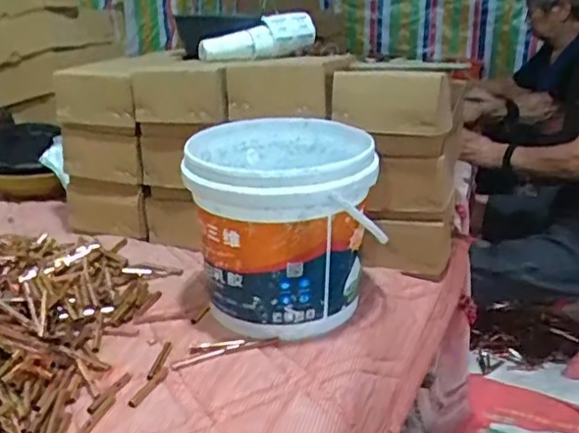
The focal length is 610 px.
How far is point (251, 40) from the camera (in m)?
0.87
